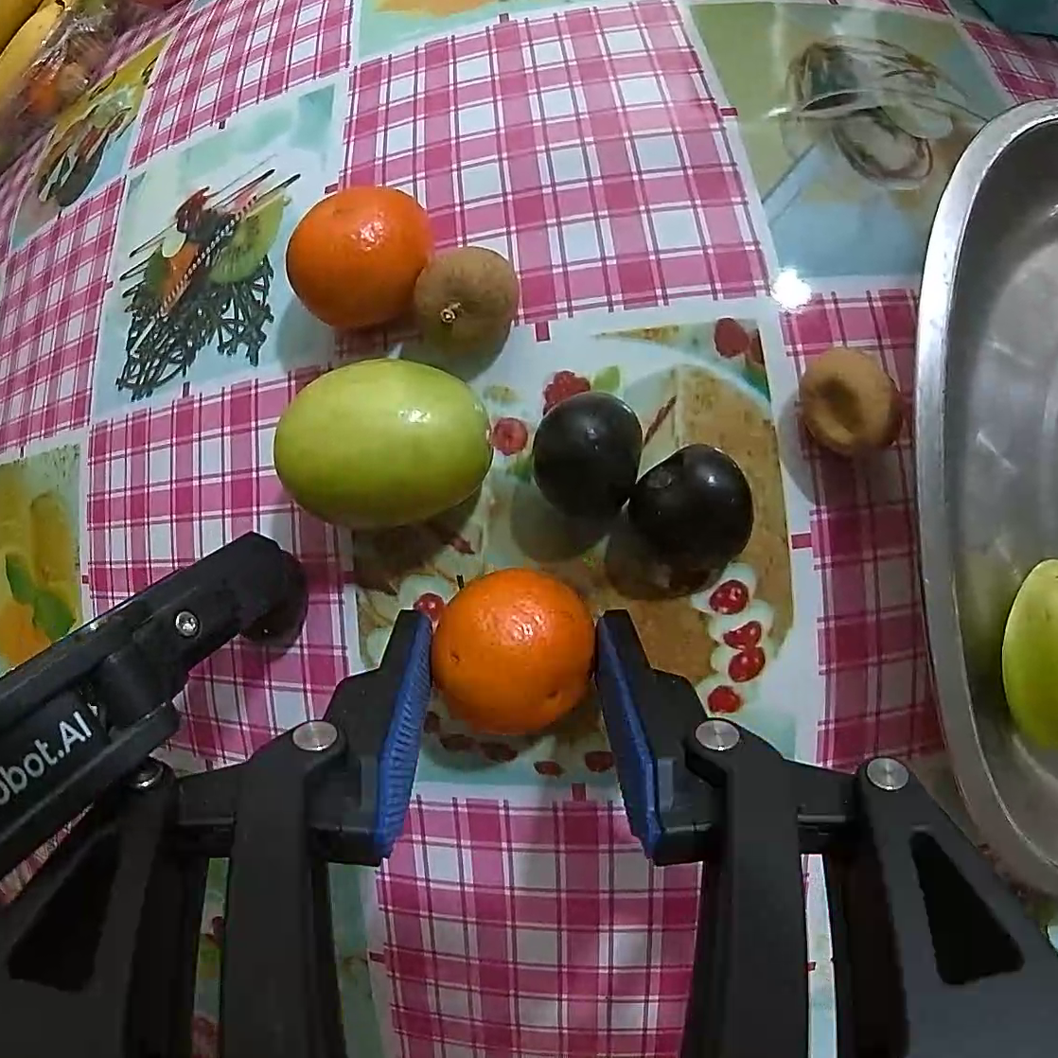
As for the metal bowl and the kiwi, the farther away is the kiwi.
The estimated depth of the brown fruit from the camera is 0.11 meters.
